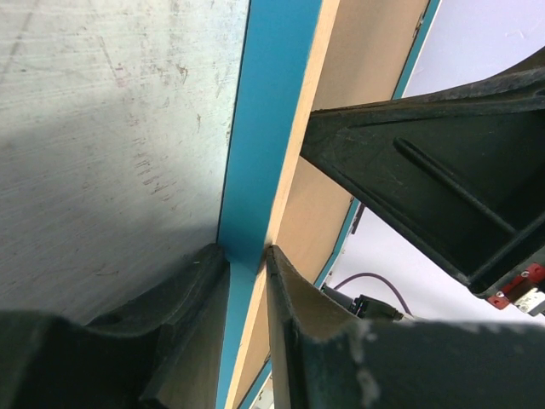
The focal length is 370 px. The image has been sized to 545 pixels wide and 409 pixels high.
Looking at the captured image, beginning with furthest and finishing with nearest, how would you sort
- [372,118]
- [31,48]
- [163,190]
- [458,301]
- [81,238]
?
[458,301]
[372,118]
[163,190]
[81,238]
[31,48]

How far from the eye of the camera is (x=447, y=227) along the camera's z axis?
0.132 metres

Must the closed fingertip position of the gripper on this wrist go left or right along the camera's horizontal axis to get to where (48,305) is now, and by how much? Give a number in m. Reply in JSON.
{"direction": "left", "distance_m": 0.036}

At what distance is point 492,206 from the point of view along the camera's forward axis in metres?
0.127

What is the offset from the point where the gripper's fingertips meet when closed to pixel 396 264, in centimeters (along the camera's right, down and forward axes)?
(30.1, 12.2, 72.5)

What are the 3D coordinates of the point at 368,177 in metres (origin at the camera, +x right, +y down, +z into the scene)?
(0.034, -0.010, 0.134)

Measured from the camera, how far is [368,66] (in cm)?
23.8

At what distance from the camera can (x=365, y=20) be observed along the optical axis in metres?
0.193

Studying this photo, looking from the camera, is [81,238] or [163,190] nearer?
[81,238]

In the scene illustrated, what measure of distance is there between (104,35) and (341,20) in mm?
124

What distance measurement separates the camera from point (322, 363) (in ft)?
0.123

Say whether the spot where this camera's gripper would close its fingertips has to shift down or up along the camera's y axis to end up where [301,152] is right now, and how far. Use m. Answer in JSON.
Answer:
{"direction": "up", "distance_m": 0.038}

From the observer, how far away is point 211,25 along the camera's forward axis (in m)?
0.088

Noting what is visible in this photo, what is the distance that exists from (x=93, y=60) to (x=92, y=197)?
0.028 m

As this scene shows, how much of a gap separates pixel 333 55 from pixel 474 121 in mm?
73

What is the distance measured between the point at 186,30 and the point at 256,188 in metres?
0.057

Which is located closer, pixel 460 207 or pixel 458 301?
pixel 460 207

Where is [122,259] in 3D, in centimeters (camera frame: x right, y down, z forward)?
(-3.9, 1.4, 9.4)

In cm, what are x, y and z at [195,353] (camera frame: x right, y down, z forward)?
(-1.8, 3.4, 8.4)

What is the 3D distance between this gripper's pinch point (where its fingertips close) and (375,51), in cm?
16.9

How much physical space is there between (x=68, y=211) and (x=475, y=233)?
0.414 ft

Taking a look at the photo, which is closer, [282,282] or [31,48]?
[31,48]

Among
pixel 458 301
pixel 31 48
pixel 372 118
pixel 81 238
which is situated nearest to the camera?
pixel 31 48

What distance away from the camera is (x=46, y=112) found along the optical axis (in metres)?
0.059

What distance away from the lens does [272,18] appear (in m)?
0.099

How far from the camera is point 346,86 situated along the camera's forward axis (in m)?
0.209

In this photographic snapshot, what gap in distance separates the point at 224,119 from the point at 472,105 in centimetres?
7.9
